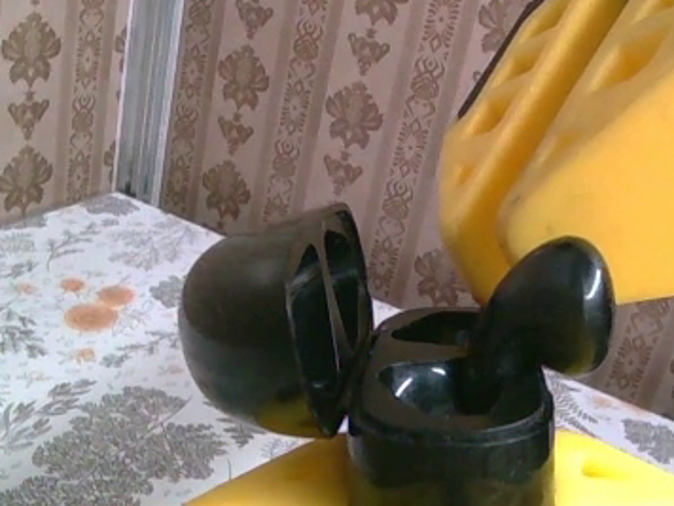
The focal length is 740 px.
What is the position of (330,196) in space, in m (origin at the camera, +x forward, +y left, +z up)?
(0.824, 0.006, 0.063)

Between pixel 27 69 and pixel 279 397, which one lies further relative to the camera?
pixel 27 69

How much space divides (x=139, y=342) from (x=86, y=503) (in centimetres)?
17.5

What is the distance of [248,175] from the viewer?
871 millimetres

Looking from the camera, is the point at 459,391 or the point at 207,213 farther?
the point at 207,213

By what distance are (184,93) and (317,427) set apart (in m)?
0.850

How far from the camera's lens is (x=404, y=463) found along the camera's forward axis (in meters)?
0.065

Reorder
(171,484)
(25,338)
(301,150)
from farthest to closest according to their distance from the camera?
(301,150) → (25,338) → (171,484)

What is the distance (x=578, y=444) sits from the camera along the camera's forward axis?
0.274 feet

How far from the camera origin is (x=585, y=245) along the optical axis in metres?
0.079

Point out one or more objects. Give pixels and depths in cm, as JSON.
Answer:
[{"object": "black charging case", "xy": [447, 453], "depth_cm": 6.3}, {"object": "glossy black earbud", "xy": [551, 302], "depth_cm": 7.5}]

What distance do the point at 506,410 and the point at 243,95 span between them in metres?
0.807

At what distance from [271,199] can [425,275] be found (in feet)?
0.662

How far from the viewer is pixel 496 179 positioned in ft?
0.348

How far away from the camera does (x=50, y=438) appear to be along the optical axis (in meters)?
0.505

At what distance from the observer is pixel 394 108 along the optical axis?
29.82 inches

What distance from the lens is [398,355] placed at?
0.082 meters

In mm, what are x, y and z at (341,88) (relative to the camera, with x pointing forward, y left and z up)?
(780, -6, 175)
